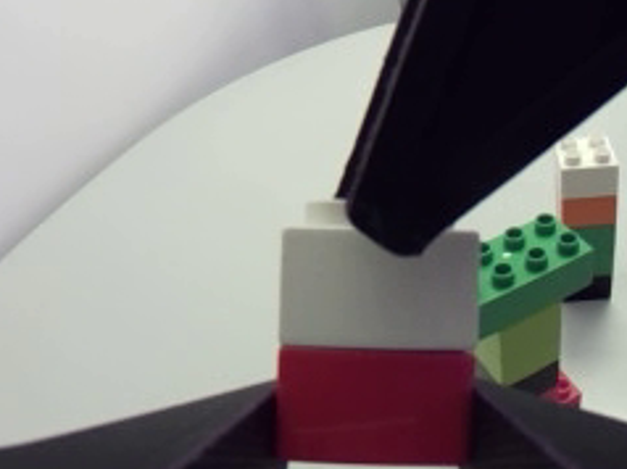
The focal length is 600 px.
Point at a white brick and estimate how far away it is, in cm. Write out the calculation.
Location: (372, 299)
Edges: (284, 273), (476, 281)
Size in the image = sqrt((476 - 284)**2 + (281 - 273)**2) = 192 px
Real size ~ 3.1 cm
Depth = focal length * real size / size in the image = 600 * 3.1 / 192 = 9.7 cm
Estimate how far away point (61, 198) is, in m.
0.62
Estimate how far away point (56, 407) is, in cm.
35.2
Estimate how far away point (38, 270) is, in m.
0.49
